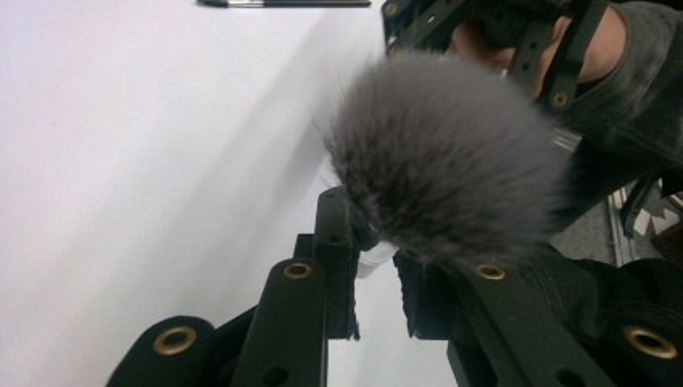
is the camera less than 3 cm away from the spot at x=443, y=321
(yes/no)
No.

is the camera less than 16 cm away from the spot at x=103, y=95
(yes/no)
No.

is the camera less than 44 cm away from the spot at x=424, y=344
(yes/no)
Yes.

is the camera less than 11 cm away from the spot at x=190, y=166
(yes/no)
No.

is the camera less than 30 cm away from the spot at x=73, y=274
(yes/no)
Yes.

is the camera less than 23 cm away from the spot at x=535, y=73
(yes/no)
Yes.

